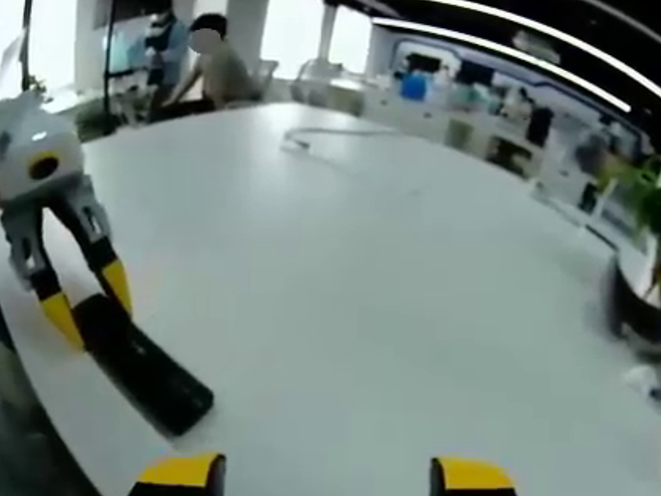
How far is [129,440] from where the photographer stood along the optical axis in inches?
5.88

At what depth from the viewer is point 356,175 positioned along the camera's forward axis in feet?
1.92

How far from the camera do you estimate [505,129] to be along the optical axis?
2734 millimetres

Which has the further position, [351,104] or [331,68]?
[331,68]

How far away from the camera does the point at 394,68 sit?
5148 mm

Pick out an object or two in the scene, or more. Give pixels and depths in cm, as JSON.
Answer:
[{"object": "counter", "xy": [367, 301], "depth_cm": 29.7}]

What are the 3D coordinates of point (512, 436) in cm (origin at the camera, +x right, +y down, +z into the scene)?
(13.7, 13.4, 19.0)

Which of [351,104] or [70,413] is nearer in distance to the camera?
[70,413]

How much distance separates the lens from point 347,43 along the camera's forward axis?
15.516 ft

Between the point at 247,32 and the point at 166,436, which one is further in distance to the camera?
the point at 247,32

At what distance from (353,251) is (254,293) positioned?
0.426 ft

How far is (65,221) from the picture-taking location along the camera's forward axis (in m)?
0.22

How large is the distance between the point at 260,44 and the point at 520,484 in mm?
4336

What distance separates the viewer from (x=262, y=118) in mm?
935

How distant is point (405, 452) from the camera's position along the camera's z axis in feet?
0.58

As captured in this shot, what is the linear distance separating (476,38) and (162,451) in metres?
6.12

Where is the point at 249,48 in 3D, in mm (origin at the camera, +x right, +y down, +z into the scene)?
(-914, -2391, 3336)

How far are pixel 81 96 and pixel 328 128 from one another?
2.13 m
